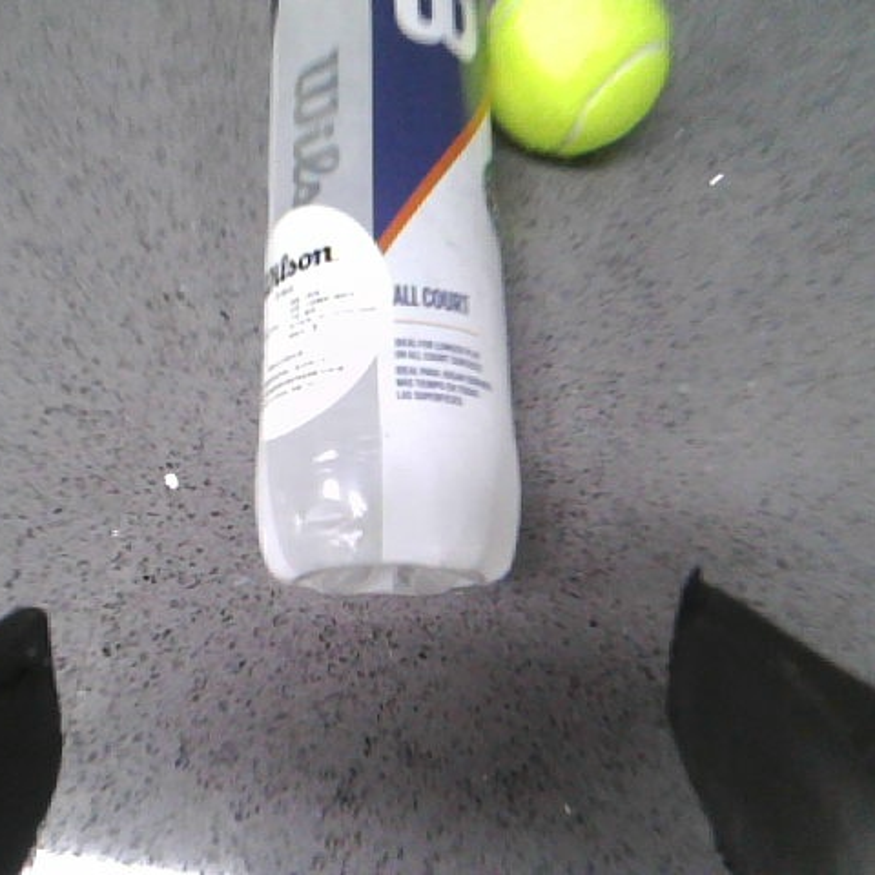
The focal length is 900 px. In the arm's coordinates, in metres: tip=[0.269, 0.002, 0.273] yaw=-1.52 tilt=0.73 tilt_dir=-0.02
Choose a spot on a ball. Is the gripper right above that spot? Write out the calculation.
Ball: at (578, 72)
Where the gripper would land: (335, 719)
Offset right in the picture ~ 0.081 m
Offset up in the picture ~ 0.199 m
Picture right, in the arm's axes = (cos(yaw), sin(yaw)) = (cos(-1.52), sin(-1.52)) = (0.051, -0.999)
Picture up, in the arm's axes = (-sin(yaw), cos(yaw)) = (0.999, 0.051)
Move = offset right * picture right + offset up * picture up = 0.081 * (0.051, -0.999) + 0.199 * (0.999, 0.051) = (0.203, -0.071) m
Goal = tip + move = (0.269, 0.002) + (0.203, -0.071) = (0.472, -0.069) m
Length of the move = sqrt(0.203**2 + (-0.071)**2) = 0.215 m
Lined up (within 0.02 m)? 0.215 >= 0.02, so no
